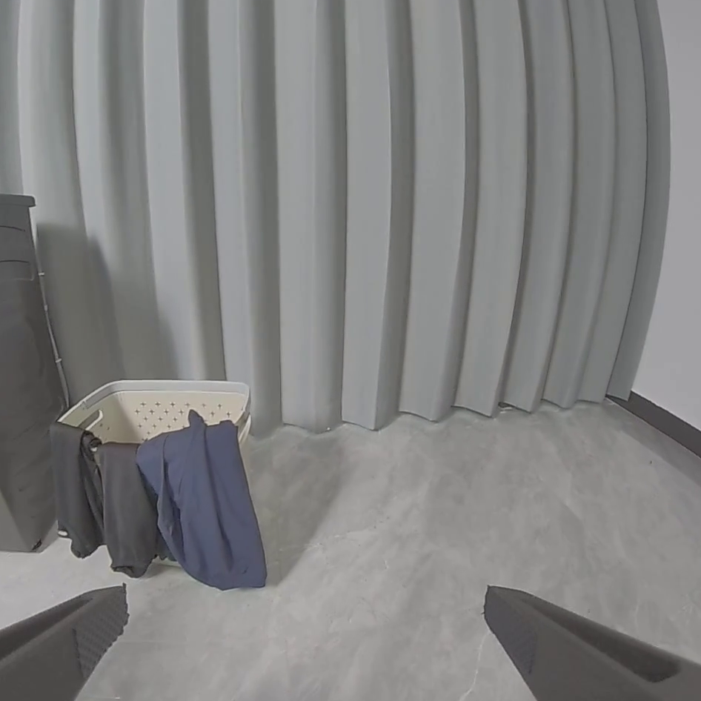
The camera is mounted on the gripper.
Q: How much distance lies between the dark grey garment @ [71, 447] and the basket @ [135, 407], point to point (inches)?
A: Roughly 10.5 inches.
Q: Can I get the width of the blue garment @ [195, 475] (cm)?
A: 16.5 centimeters wide.
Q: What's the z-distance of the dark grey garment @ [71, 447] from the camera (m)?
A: It's roughly 0.658 meters from the lens.
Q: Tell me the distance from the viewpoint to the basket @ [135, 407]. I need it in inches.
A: About 36.0 inches from the camera.
